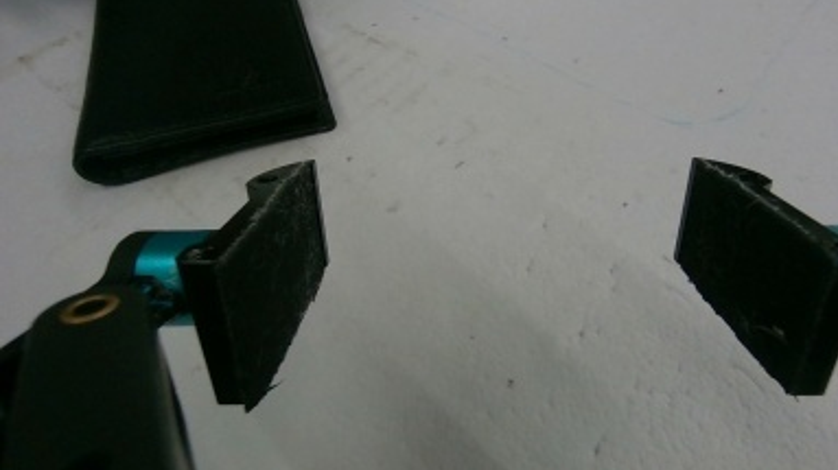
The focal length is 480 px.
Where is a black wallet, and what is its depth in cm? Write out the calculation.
Location: (206, 88)
Opposite edges: (90, 67), (316, 67)
Size in pixels = 316 - 90 = 226 px
Real size ≈ 9.3 cm
Distance from the camera = focal length × real size / size in pixels = 480 × 9.3 / 226 = 19.8 cm
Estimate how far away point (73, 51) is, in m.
0.234
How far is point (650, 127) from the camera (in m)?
0.202
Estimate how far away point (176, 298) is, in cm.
7.8
